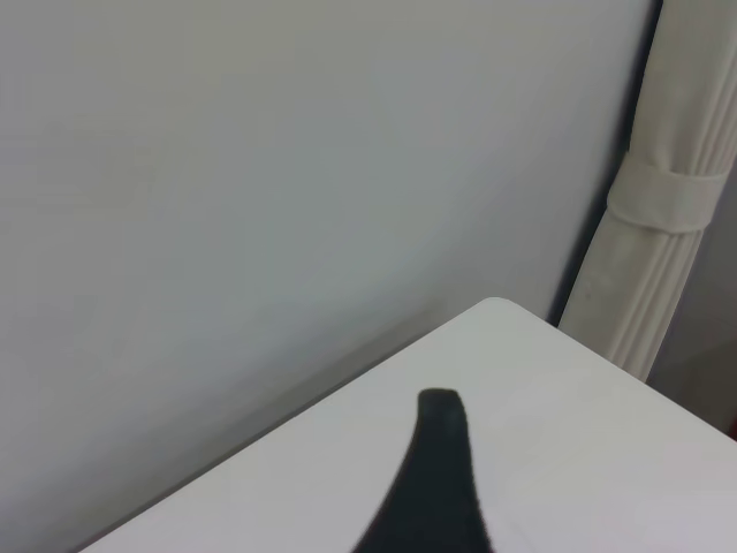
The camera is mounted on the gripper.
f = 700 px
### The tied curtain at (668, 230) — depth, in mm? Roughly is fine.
1308 millimeters.

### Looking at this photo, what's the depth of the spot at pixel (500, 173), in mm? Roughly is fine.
995 millimeters.

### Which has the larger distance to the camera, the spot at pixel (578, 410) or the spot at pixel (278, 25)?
The spot at pixel (578, 410).

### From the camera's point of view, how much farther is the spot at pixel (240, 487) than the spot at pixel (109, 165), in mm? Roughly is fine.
156 millimeters.

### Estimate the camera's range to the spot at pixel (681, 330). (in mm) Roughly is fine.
1692 millimeters.

